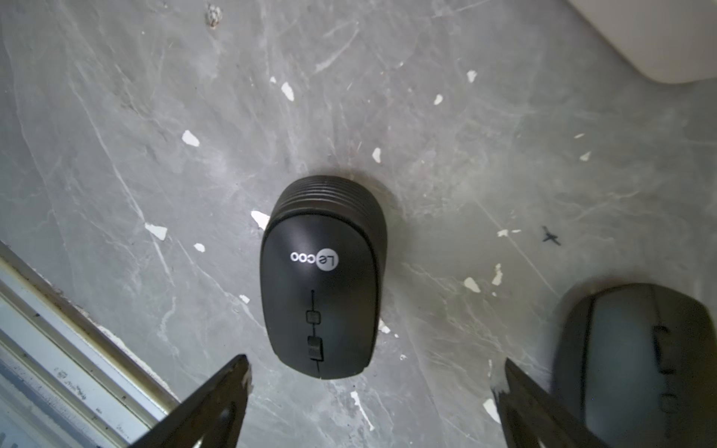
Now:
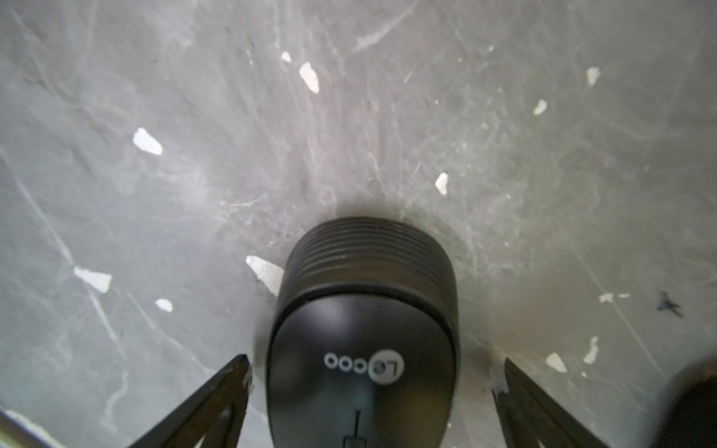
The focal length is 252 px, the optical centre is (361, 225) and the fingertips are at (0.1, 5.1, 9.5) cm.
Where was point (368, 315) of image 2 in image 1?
[315, 228]
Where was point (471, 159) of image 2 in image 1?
[394, 137]
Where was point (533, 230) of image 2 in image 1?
[443, 184]
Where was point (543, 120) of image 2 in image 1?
[441, 107]
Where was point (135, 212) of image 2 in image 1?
[182, 184]
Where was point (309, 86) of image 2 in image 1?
[288, 97]
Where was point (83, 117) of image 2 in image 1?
[153, 125]
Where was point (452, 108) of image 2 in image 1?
[379, 104]
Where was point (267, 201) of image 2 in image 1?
[264, 173]
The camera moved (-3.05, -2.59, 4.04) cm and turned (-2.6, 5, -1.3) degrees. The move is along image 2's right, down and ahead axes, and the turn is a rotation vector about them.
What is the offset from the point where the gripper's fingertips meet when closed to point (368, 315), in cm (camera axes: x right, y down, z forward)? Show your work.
In image 1: (315, 228)
Lens distortion: small
Corrected for the turn = (315, 228) rotated by (2.6, -5, 1.3) degrees = (292, 215)
Disparity in y = 215 − 315 = -100 px
Pixels from centre = 215 − 225 = -10 px
Depth = (focal length × move down − pixels from centre × move ahead) ÷ disparity = (252 × (-2.59) − (-10) × 4.04) ÷ (-100) = (-652.68 − (-40.4)) ÷ (-100) = -612.28 ÷ (-100) = 6.1 cm
Right of the camera = (x − centre x) × depth ÷ focal length = (368 − 361) × 6.1 ÷ 252 = 0.2 cm
Down from the camera = (y − centre y) × depth ÷ focal length = (315 − 225) × 6.1 ÷ 252 = 2.2 cm
Offset = (right, down, depth) − fingertips = (0.2, 2.2, 6.1) − (0.1, 5.1, 9.5) = (0.1, -2.9, -3.4) cm
Between the fingers? no
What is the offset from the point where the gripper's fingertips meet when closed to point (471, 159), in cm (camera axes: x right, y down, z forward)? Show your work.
In image 1: (394, 137)
Lens distortion: small
Corrected for the turn = (394, 137) rotated by (2.6, -5, 1.3) degrees = (374, 125)
Disparity in x = 374 − 471 = -97 px
Pixels from centre = 374 − 361 = 13 px
Depth = (focal length × move right − pixels from centre × move ahead) ÷ disparity = (252 × (-3.05) − 13 × 4.04) ÷ (-97) = (-768.6 − 52.52) ÷ (-97) = -821.12 ÷ (-97) = 8.5 cm
Right of the camera ≈ 3.7 cm
Down from the camera ≈ -2.0 cm
Offset = (right, down, depth) − fingertips = (3.7, -2.0, 8.5) − (0.1, 5.1, 9.5) = (3.6, -7.1, -1.0) cm
Between the fingers? no
